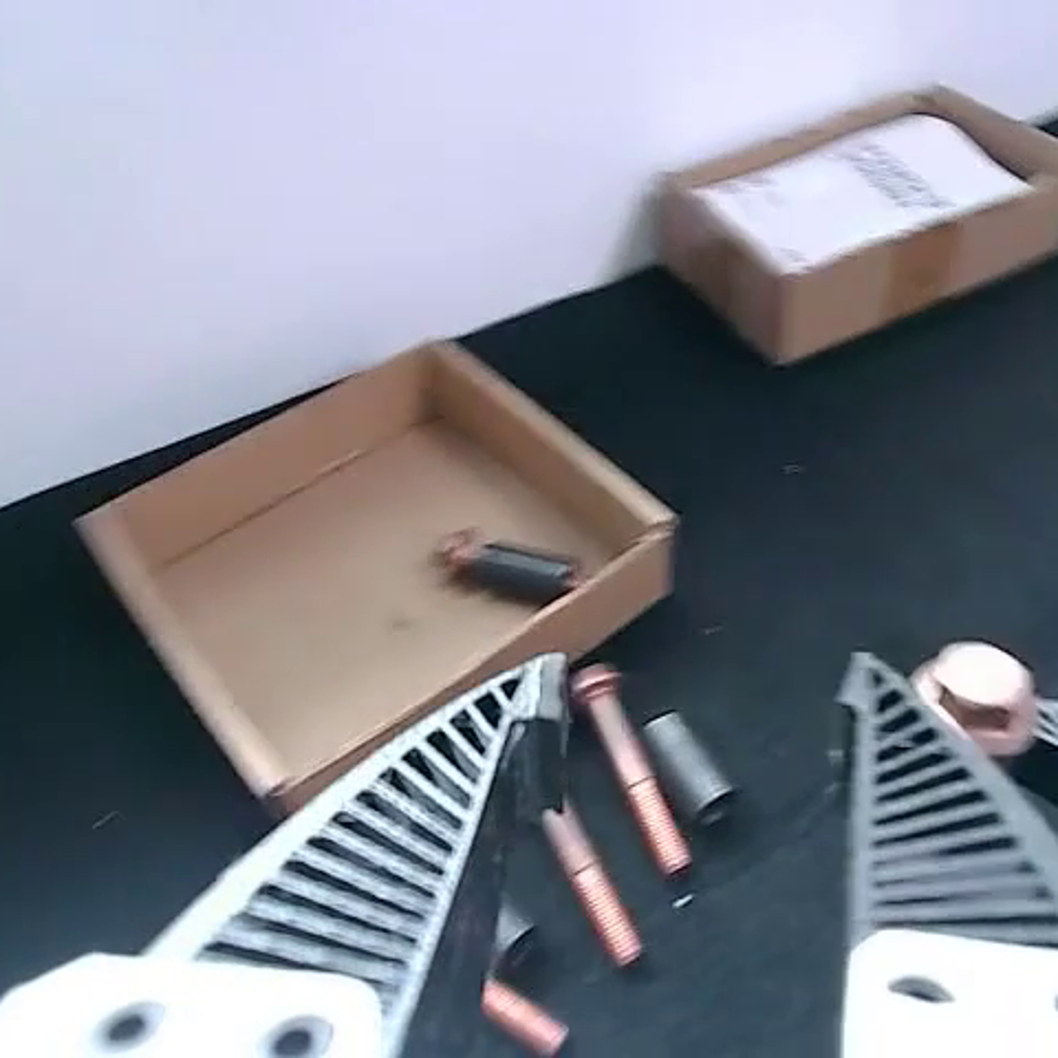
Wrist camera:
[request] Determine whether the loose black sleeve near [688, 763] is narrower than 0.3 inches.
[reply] No.
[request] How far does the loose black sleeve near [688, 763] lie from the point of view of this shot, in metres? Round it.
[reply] Roughly 0.32 metres.
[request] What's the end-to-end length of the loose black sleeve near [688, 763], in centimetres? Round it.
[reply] Roughly 4 centimetres.
